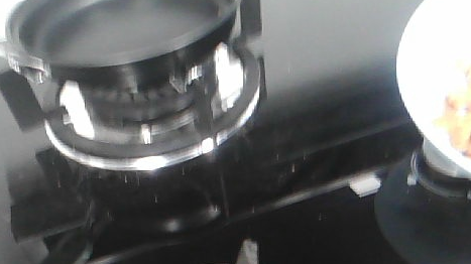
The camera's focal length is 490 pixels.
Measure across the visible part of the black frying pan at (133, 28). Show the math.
Physical size: about 15.1 cm
Edges: (6, 29), (231, 29)
Size in the image = 231 - 6 = 225 px
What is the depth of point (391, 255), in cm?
28.6
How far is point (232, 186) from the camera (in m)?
0.336
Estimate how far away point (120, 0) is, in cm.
40.7
